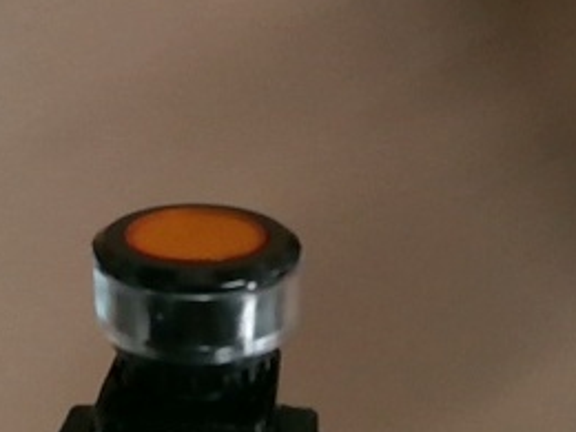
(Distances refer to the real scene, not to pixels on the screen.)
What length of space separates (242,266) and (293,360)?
287mm

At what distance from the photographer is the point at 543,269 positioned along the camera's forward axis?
42.8 cm

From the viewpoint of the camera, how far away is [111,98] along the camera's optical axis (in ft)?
1.181

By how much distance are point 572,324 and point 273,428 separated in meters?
0.327

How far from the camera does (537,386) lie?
44.6 centimetres

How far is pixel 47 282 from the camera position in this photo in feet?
1.233

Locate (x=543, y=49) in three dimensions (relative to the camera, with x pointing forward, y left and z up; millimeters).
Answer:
(397, -117, 77)

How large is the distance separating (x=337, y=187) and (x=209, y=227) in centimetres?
24.9

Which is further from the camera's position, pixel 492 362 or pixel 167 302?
pixel 492 362

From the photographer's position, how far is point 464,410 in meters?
0.440

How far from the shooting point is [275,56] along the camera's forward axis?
0.370m

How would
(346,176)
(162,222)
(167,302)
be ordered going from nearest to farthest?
(167,302), (162,222), (346,176)

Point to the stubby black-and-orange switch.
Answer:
(193, 280)

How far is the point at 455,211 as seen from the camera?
41.0 centimetres

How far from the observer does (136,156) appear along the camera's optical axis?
0.369m

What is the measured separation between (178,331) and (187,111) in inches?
9.92

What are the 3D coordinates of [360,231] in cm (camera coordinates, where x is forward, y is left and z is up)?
(40.2, -3.3, -0.7)

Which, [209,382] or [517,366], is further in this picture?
[517,366]
